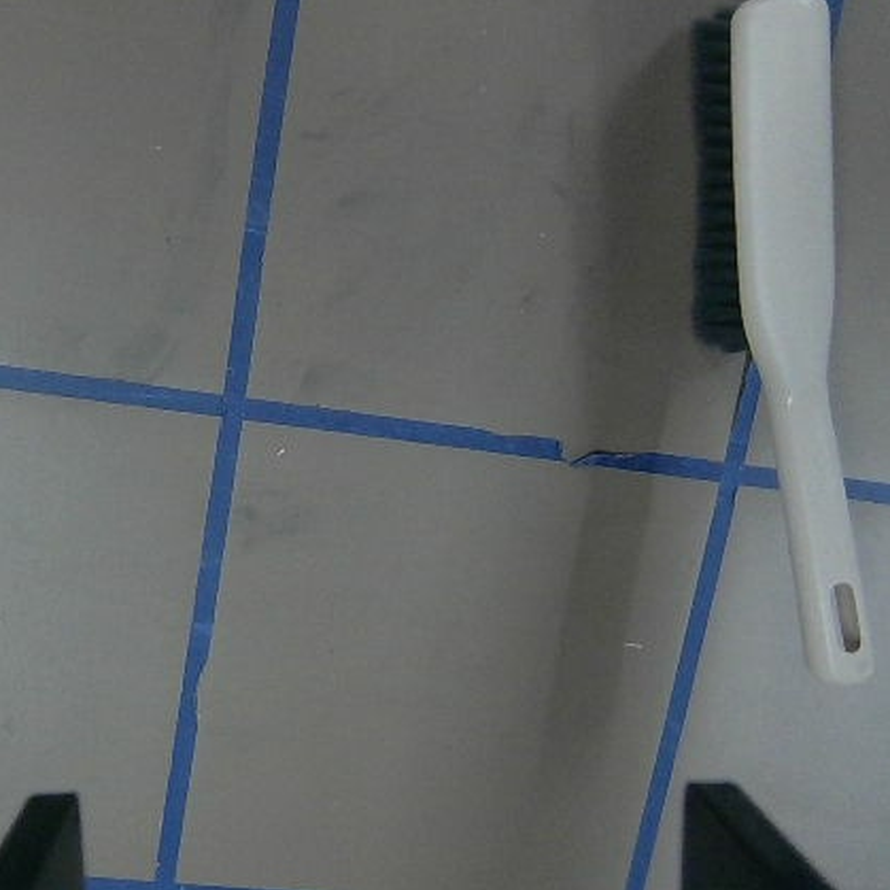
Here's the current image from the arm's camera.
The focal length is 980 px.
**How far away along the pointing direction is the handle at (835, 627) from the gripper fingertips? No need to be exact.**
23 centimetres.

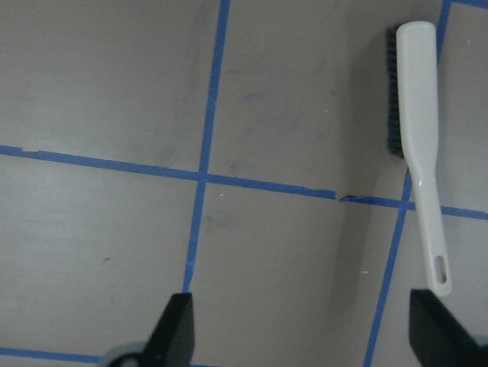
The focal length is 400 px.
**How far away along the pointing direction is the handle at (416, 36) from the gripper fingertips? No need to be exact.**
25 centimetres.

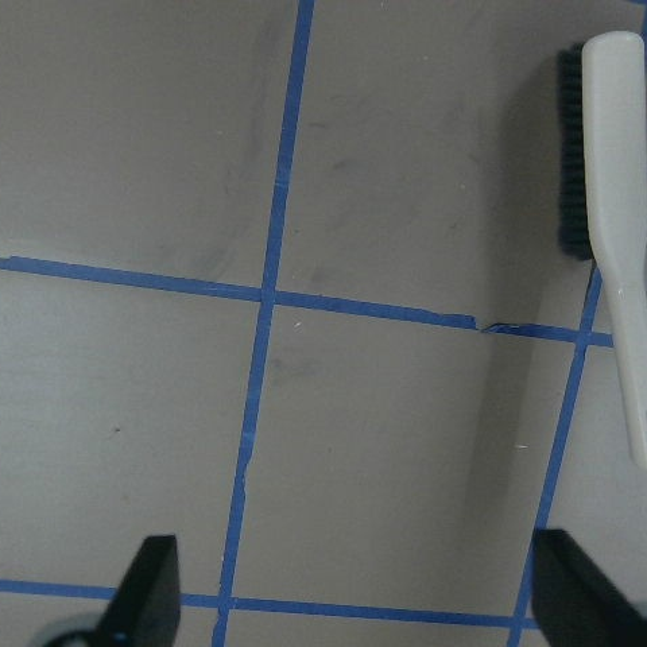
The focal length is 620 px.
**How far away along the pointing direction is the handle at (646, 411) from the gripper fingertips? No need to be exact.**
23 centimetres.

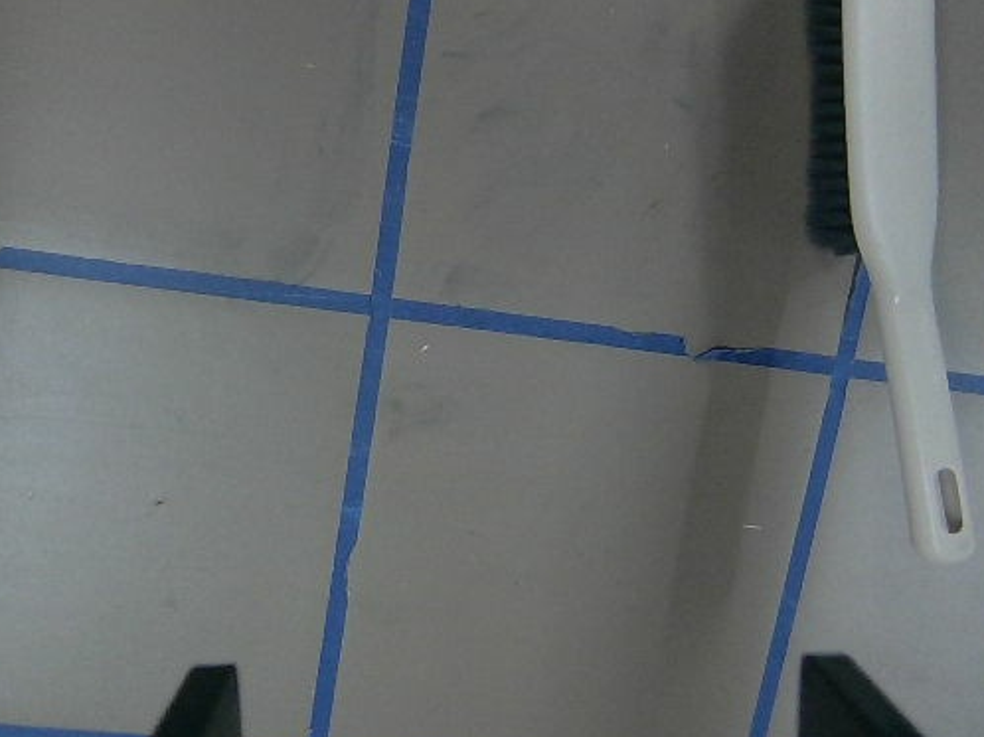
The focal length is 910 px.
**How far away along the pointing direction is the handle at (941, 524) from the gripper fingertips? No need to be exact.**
23 centimetres.

